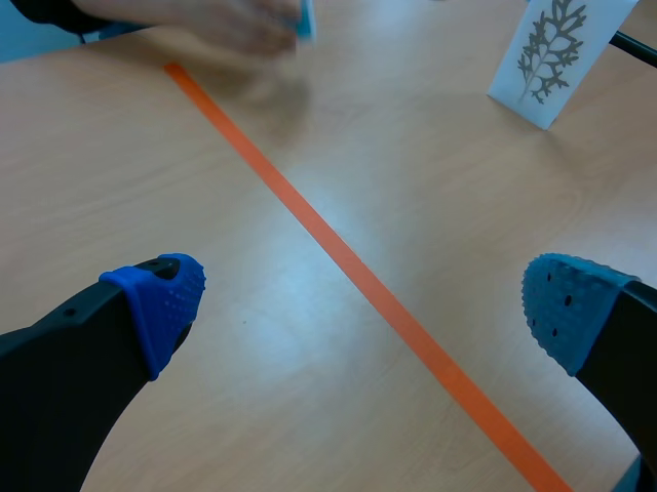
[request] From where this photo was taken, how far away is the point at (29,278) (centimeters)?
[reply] ~31.9 cm.
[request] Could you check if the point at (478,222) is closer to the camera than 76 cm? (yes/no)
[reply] Yes.
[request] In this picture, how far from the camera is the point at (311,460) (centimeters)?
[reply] ~26.1 cm.
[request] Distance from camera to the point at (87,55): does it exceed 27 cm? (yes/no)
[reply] Yes.
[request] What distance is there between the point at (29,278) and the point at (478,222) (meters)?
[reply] ~0.393 m.
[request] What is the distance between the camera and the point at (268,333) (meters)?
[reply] ~0.309 m.
